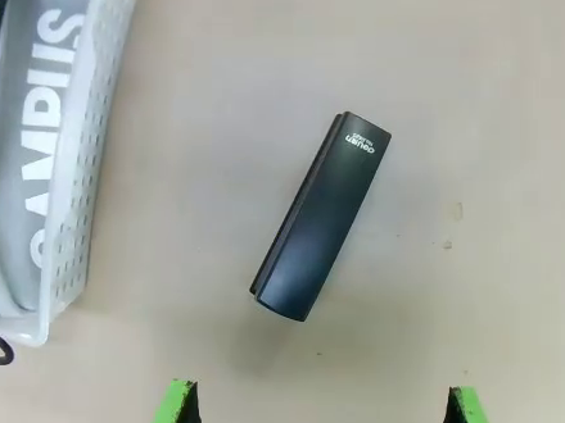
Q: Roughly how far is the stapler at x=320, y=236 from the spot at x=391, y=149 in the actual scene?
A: My estimate is 2.7 in.
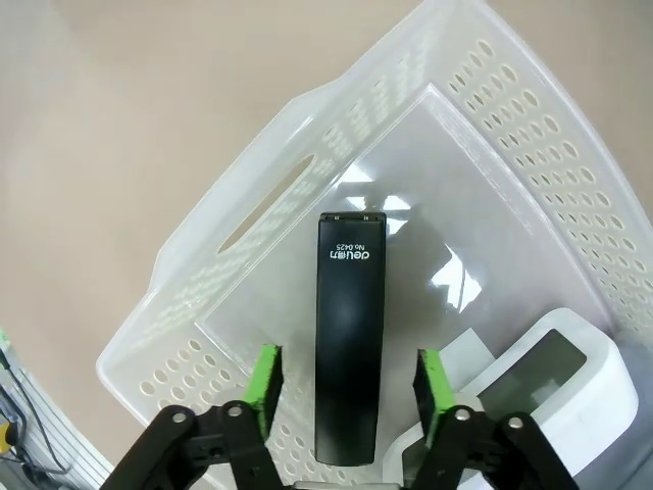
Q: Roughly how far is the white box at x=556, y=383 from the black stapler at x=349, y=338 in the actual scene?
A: My estimate is 3.6 in.
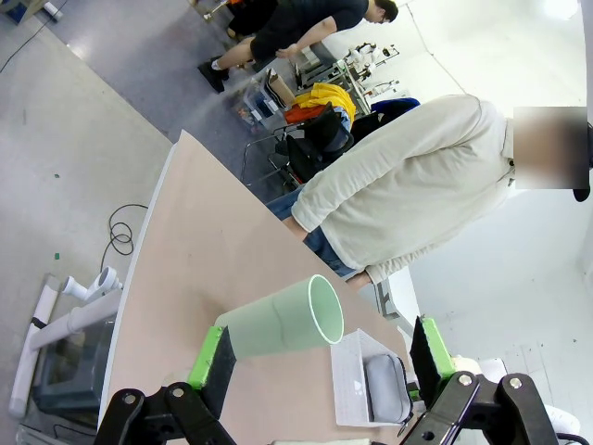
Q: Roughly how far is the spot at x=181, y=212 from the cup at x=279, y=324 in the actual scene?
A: My estimate is 8.7 in.
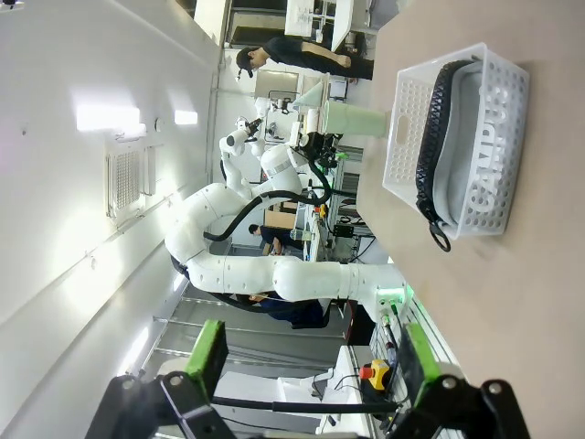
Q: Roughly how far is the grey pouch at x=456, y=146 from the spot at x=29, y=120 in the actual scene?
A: My estimate is 125.3 in.
